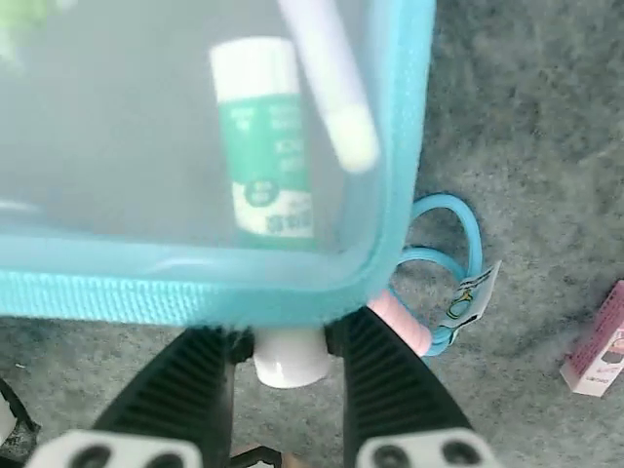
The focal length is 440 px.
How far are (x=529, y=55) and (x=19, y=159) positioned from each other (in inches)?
8.06

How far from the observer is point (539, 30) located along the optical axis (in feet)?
0.517

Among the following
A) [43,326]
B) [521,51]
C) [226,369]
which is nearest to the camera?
[226,369]

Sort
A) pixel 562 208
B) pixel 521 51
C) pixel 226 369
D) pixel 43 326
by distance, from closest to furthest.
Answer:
pixel 226 369, pixel 521 51, pixel 562 208, pixel 43 326

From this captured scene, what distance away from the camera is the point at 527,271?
0.204 meters

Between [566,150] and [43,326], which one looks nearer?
[566,150]

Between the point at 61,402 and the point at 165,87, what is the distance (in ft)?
0.640

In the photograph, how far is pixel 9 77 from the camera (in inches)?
6.59

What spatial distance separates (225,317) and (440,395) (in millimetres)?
55

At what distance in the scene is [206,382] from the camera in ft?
0.303

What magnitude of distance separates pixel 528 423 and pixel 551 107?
0.178 m

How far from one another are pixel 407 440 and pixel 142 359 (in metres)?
0.195

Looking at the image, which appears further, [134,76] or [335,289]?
[134,76]

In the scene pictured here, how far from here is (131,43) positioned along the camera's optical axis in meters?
0.163

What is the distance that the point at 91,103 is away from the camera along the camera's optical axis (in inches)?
6.81

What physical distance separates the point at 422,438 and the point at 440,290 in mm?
139

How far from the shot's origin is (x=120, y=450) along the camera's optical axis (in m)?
0.071

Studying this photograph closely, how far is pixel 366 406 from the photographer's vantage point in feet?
0.294

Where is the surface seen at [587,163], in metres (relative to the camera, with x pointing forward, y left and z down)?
(0.180, -0.109, -0.029)

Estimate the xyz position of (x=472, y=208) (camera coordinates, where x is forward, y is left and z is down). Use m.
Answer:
(0.190, -0.065, -0.011)

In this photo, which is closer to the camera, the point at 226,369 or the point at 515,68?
the point at 226,369

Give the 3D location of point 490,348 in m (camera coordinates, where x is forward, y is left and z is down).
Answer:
(0.225, -0.087, 0.058)

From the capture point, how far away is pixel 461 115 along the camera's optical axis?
0.564 ft
